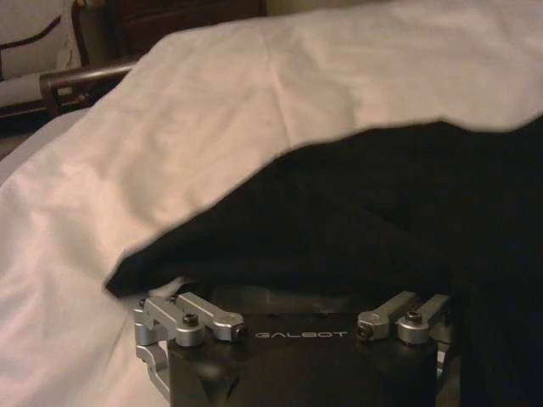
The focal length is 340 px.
the surface at <440, 164> observed depth = 29.6 centimetres
measured depth of the surface at <369, 47> = 62.8 centimetres
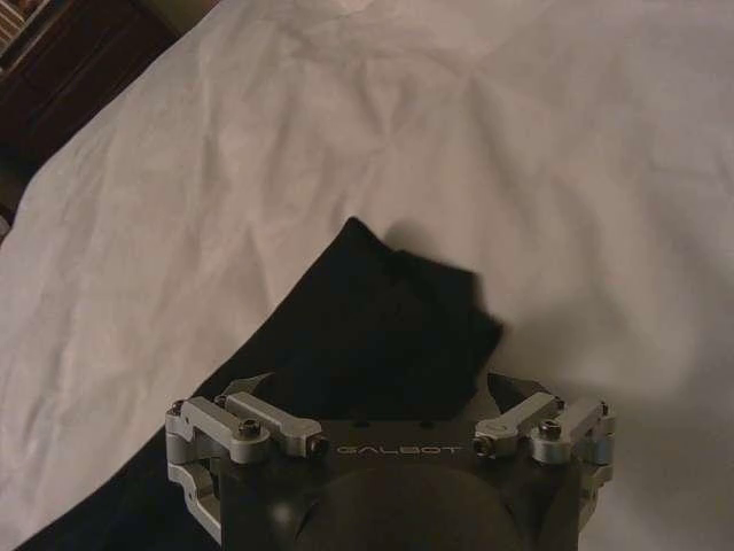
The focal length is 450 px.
the surface at <482, 206> observed depth = 28.2 centimetres
measured depth of the surface at <450, 388> = 23.0 centimetres
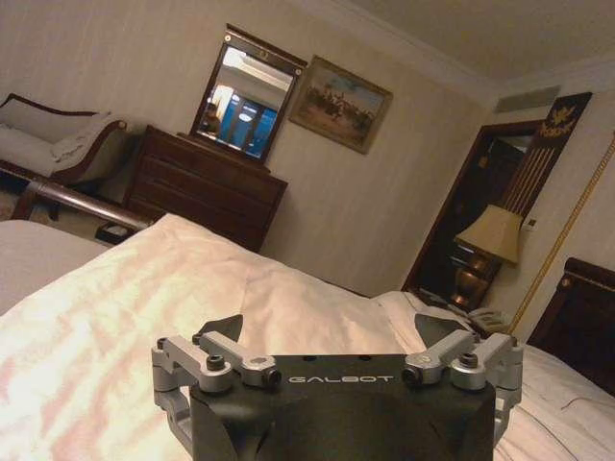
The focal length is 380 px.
the bare duvet at <145, 299> observed depth = 89.0 centimetres
measured depth of the surface at <397, 89> = 340.6 centimetres
